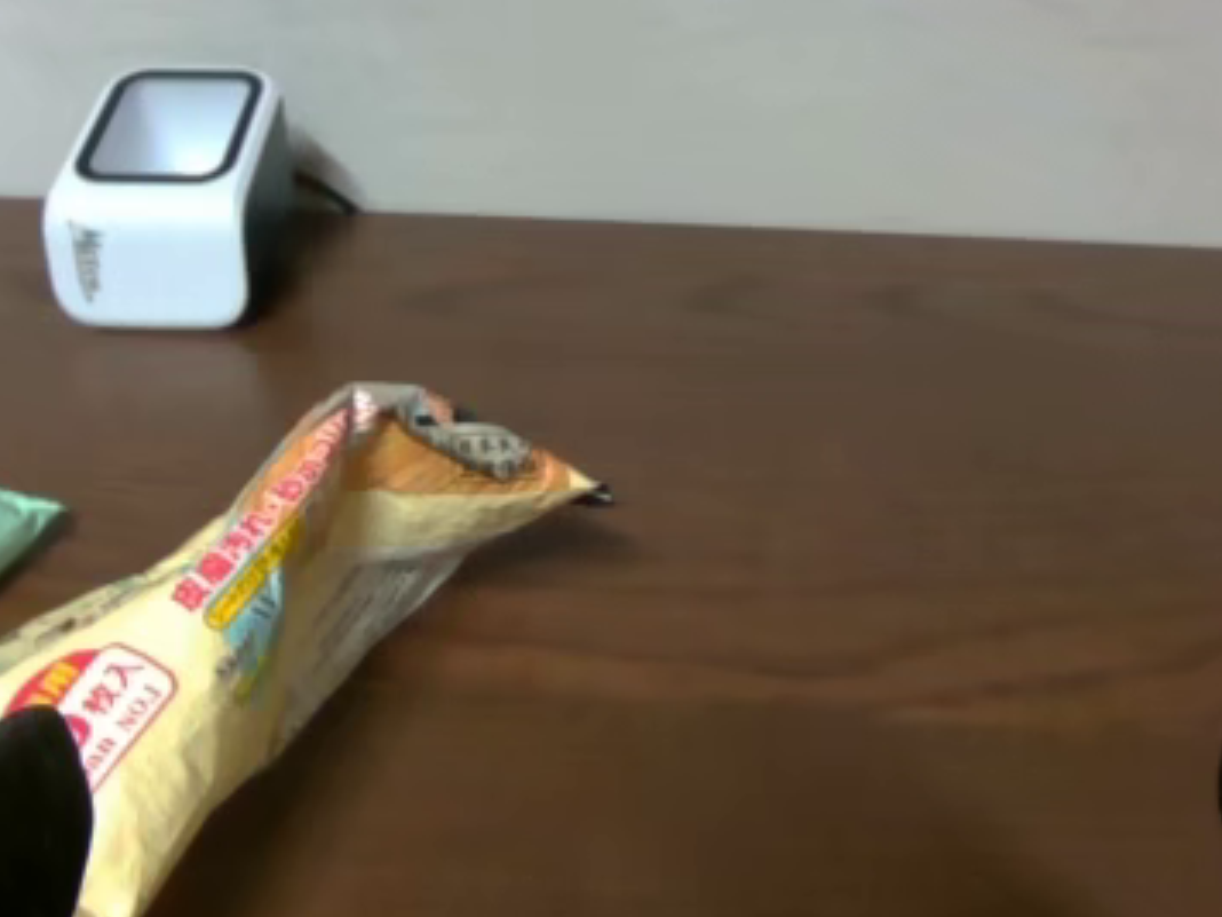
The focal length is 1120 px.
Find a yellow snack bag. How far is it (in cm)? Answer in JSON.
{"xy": [187, 664], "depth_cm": 23.5}
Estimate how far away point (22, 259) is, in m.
0.558
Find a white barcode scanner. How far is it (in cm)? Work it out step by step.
Position in the image: (173, 187)
Endpoints: (49, 199), (286, 199)
Apparent span = 286 − 49 = 237 px
Actual span ≈ 10.1 cm
Distance = focal length × actual span / apparent span = 1120 × 10.1 / 237 = 47.7 cm
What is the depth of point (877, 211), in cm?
60.2
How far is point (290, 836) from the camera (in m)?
0.279
